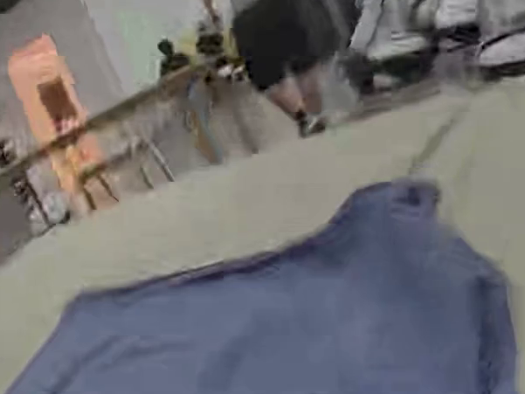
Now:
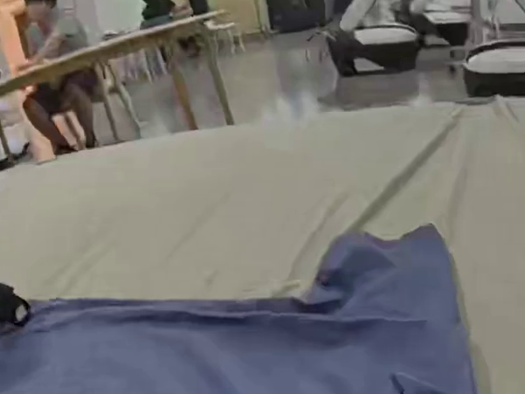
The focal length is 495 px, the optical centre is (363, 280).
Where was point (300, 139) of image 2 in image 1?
[311, 150]
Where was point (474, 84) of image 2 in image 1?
[488, 76]
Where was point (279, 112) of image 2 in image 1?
[300, 136]
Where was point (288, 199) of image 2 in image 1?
[298, 213]
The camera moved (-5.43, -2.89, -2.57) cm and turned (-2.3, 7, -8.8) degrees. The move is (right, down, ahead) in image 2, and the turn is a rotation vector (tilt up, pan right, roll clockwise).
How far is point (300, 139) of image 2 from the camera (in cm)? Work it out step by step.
Same point in image 1: (311, 150)
Lens distortion: small
Corrected for the turn = (311, 150) rotated by (2.3, -7, 8.8) degrees = (271, 115)
Parallax in x = 271 - 300 = -29 px
Pixels from centre = 271 - 363 = -92 px
Depth = (focal length * move right - pixels from centre * move ahead) / parallax = (495 * (-5.43) - (-92) * (-2.57)) / (-29) = (-2687.85 - 236.44) / (-29) = -2924.29 / (-29) = 100.8 cm
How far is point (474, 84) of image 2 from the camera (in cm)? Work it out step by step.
Same point in image 1: (488, 76)
Lens distortion: too large to triangulate
Depth ≈ 243.3 cm
